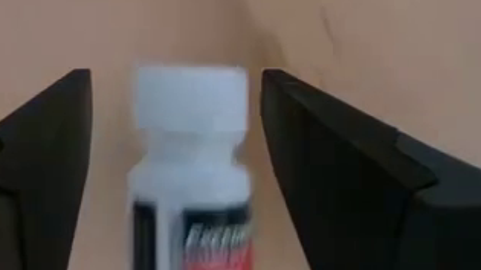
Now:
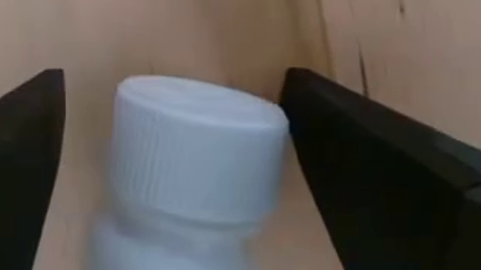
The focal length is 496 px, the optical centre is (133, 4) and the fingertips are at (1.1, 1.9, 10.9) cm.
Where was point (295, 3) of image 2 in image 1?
[264, 56]
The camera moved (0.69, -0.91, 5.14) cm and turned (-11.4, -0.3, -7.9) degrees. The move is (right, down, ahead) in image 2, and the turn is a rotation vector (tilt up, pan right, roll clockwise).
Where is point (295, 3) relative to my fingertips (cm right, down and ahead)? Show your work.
Match in image 1: (264, 56)
Lens distortion: small
With the camera's turn undone = (264, 56) rotated by (11.4, 0.3, 7.9) degrees = (265, -25)
Parallax in x = 265 - 295 = -30 px
Pixels from centre = 265 - 133 = 132 px
Depth = (focal length * move right - pixels from centre * move ahead) / parallax = (496 * 0.69 - 132 * 5.14) / (-30) = (342.24 - 678.48) / (-30) = -336.24 / (-30) = 11.2 cm
Right of the camera = (x - centre x) * depth / focal length = (295 - 133) * 11.2 / 496 = 3.7 cm
Down from the camera = (y - centre y) * depth / focal length = (3 - 4) * 11.2 / 496 = 0.0 cm
Offset = (right, down, depth) - fingertips = (3.7, 0.0, 11.2) - (1.1, 1.9, 10.9) = (2.6, -1.9, 0.3) cm
Between the fingers? maybe
